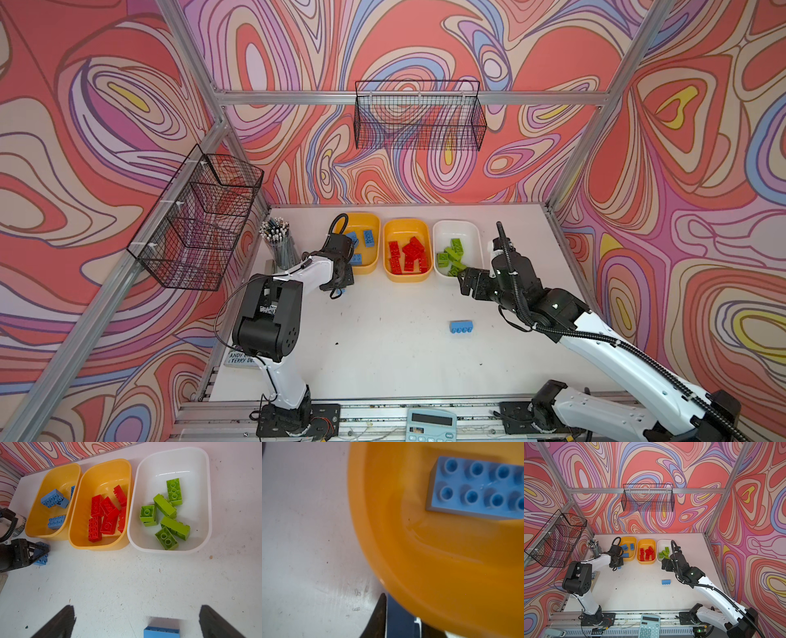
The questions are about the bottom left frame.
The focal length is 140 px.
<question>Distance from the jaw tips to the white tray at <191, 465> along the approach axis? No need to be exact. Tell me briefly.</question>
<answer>Something like 33 centimeters.</answer>
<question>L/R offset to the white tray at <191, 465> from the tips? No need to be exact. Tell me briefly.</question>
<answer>Approximately 15 centimeters right.</answer>
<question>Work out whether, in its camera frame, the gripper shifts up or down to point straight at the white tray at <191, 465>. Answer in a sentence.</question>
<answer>It's up.</answer>
